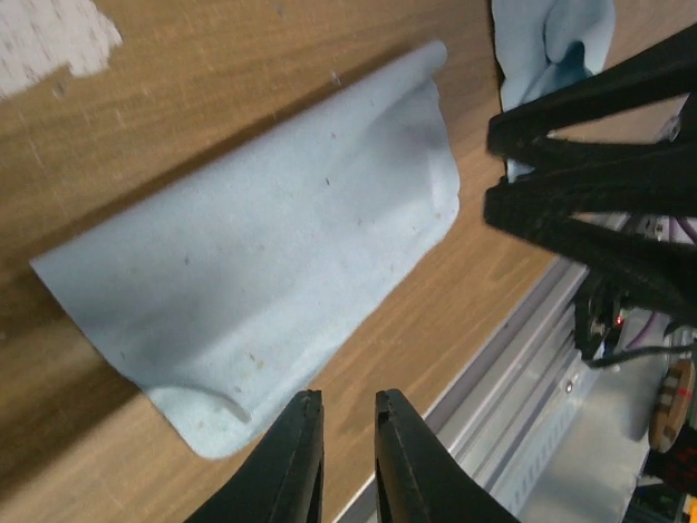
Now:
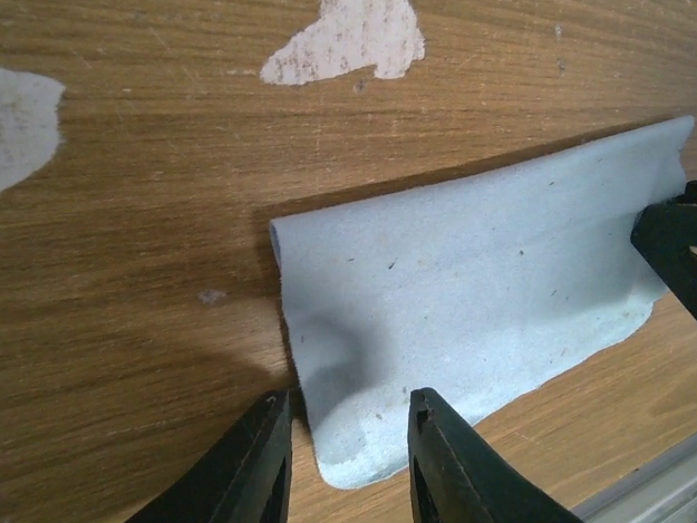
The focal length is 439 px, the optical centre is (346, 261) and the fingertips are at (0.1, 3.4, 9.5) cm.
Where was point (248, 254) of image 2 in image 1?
[11, 291]
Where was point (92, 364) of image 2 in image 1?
out of view
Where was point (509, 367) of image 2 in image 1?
[344, 299]
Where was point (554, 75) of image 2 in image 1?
[275, 20]
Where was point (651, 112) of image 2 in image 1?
[389, 29]
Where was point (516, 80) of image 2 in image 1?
[237, 36]
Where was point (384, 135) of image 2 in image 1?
[112, 130]
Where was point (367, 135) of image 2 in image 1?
[93, 135]
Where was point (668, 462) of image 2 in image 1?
[528, 312]
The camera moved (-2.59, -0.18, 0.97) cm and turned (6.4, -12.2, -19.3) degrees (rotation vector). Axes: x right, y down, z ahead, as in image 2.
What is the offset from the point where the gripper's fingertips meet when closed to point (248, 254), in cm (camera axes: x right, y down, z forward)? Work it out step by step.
Match in image 1: (11, 291)
Lens distortion: small
With the camera's turn undone = (11, 291) rotated by (-6.4, 12.2, 19.3) degrees = (138, 248)
Shift in x = 138 - 248 = -110 px
Pixels from centre = 138 - 346 = -208 px
Depth = (focal length × move right - pixels from centre × move ahead) / shift = (439 × (-2.59) - (-208) × 0.97) / (-110) = (-1137.01 - (-201.76)) / (-110) = -935.25 / (-110) = 8.5 cm
Right of the camera = (x - centre x) × depth / focal length = (248 - 346) × 8.5 / 439 = -1.9 cm
Down from the camera = (y - centre y) × depth / focal length = (254 - 261) × 8.5 / 439 = -0.1 cm
Offset = (right, down, depth) - fingertips = (-1.9, -0.1, 8.5) - (0.1, 3.4, 9.5) = (-2.0, -3.5, -1.0) cm
Would closing now pinch that exact spot? no
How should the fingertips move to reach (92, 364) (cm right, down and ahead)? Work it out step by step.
Match in image 1: out of view, so can't triangulate
Estimated depth ≈ 7.5 cm
Right of the camera = (x - centre x) × depth / focal length = (92 - 346) × 7.5 / 439 = -4.3 cm
Down from the camera = (y - centre y) × depth / focal length = (364 - 261) × 7.5 / 439 = 1.8 cm
Offset = (right, down, depth) - fingertips = (-4.3, 1.8, 7.5) - (0.1, 3.4, 9.5) = (-4.4, -1.6, -2.0) cm
Would closing now pinch that exact spot? no
